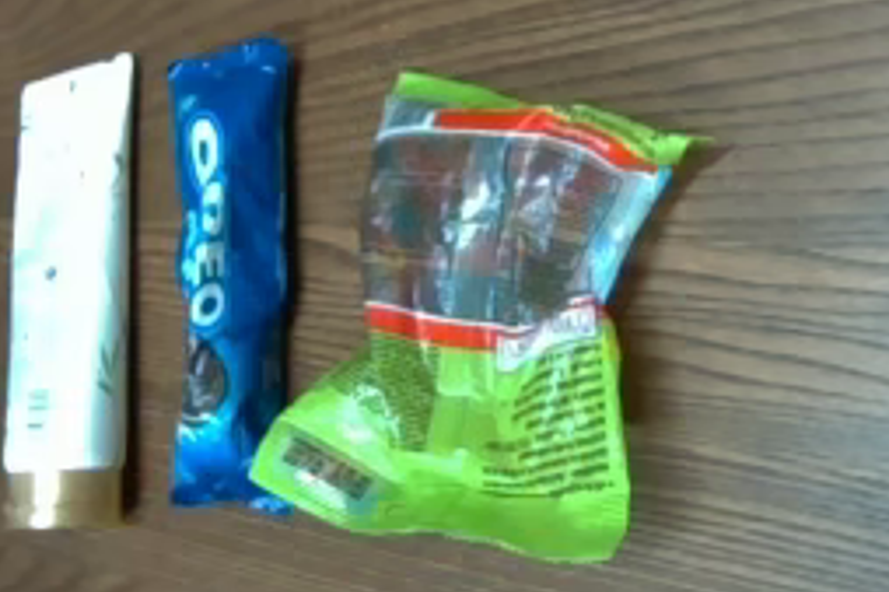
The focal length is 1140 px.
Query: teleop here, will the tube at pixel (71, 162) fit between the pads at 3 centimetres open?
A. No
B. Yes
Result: A
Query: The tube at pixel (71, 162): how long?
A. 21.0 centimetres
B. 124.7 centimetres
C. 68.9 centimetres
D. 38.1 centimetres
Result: A
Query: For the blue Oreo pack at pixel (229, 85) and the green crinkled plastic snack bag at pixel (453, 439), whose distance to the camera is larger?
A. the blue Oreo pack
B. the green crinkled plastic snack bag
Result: A
